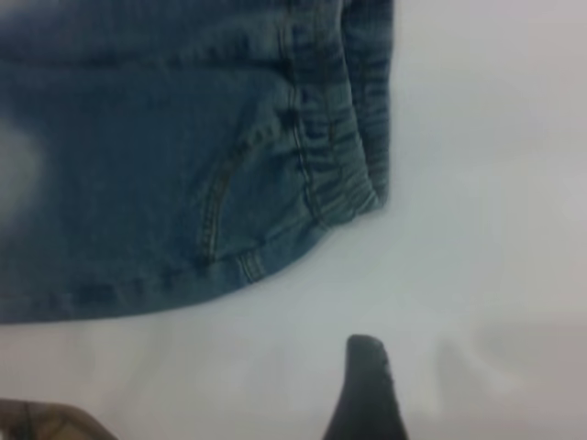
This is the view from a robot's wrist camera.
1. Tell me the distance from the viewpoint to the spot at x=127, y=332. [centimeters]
about 38.8 centimeters
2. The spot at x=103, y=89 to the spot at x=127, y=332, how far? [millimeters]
about 180 millimeters
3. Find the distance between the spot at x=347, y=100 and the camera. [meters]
about 0.366 meters
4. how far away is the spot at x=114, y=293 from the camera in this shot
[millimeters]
about 390 millimeters
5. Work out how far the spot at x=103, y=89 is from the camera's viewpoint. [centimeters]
about 41.8 centimeters
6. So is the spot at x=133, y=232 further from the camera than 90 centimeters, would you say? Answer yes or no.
no
